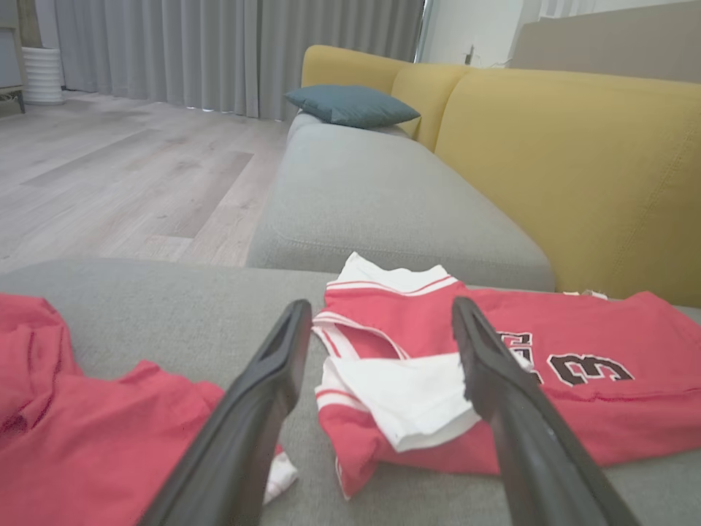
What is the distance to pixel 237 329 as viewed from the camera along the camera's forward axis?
1.010 feet

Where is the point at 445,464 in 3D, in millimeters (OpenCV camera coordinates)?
(57, 122, 206)

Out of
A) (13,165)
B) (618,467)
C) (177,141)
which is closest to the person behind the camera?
(618,467)

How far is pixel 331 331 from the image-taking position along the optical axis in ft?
1.023

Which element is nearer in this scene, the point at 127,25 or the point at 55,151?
the point at 55,151

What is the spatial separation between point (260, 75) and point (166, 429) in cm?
369.4

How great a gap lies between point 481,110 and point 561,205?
0.589 meters

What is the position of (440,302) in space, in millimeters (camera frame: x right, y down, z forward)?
(97, 42, 374)

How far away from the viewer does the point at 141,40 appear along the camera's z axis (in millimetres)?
3170

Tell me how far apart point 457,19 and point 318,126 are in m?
1.644

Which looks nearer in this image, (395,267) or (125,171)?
(395,267)

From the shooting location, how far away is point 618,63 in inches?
38.78

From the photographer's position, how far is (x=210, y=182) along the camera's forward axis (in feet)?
5.720

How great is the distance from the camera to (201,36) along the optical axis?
3172mm

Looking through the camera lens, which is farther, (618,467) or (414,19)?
(414,19)

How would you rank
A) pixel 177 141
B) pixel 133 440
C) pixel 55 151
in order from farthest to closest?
pixel 177 141 > pixel 55 151 > pixel 133 440

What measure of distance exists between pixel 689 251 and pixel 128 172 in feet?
6.519

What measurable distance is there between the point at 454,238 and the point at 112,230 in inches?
43.78

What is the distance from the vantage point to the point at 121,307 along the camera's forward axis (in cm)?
32.5

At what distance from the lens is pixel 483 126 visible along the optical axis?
1.118 metres

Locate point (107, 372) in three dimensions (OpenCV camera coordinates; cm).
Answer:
(-16.8, 7.6, 25.3)

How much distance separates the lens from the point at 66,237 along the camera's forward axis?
1.117 meters

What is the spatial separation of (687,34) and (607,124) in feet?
1.546
